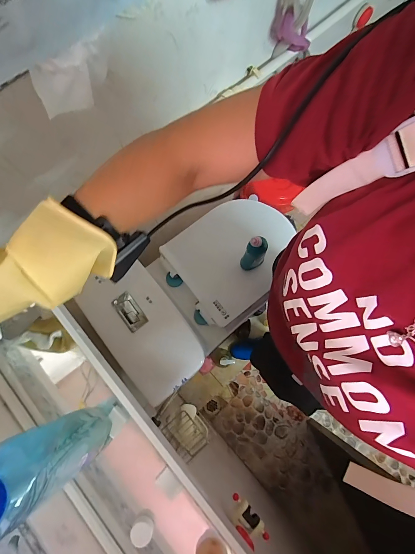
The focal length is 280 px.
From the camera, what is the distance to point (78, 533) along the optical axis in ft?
1.081

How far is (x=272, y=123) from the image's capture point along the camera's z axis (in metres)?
0.226

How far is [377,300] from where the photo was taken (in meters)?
0.229

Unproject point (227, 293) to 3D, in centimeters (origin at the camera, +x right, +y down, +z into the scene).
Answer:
(8.0, 6.7, 113.1)

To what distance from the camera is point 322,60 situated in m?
0.208

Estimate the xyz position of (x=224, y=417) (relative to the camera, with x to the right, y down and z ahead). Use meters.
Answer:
(0.086, 0.700, 1.422)

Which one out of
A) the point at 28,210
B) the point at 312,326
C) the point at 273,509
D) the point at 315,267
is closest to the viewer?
the point at 315,267

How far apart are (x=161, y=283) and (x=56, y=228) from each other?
0.749 m

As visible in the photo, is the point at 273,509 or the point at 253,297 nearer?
the point at 253,297

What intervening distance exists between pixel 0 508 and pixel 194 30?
77.7 cm

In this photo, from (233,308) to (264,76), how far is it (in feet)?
2.548

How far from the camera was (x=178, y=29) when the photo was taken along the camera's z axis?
21.95 inches

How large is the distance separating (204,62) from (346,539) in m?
1.818

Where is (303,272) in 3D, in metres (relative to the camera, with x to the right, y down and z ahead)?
(0.101, -0.005, 0.297)

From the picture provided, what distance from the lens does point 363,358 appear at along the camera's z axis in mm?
264

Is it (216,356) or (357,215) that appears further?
(216,356)

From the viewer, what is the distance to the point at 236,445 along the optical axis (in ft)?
4.522

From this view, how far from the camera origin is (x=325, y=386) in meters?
0.308

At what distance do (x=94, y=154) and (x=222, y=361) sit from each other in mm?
857

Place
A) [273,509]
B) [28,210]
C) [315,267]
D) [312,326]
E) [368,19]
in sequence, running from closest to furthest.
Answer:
[315,267] < [312,326] < [28,210] < [368,19] < [273,509]

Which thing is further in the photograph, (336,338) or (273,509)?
(273,509)

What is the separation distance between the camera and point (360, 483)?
1.106 feet

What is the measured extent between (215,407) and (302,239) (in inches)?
52.04
